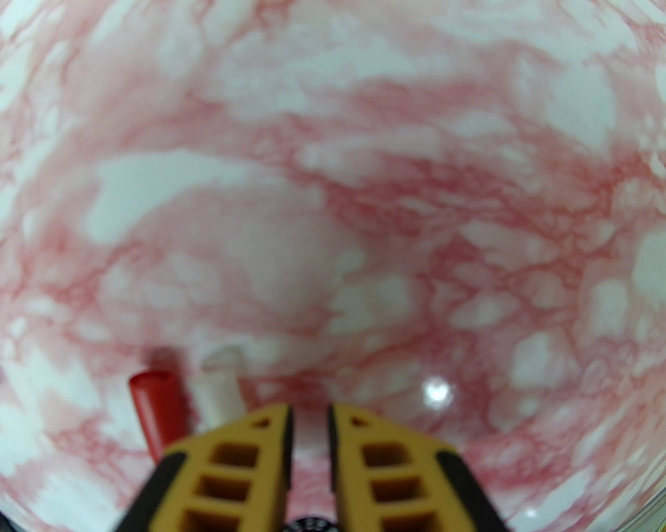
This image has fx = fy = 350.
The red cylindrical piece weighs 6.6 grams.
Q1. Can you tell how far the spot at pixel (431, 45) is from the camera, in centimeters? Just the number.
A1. 9.4

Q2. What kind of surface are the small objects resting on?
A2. A glossy, red-and-white marbled surface

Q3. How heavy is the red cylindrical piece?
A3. 6.6 grams

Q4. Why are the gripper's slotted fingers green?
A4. They're yellow and black, not green.

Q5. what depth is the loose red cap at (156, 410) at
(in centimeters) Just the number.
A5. 9.5

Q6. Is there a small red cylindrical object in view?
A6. Yes, there is one near the lower left, partly behind the gripper.

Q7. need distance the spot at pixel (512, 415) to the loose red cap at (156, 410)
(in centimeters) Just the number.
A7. 12.3

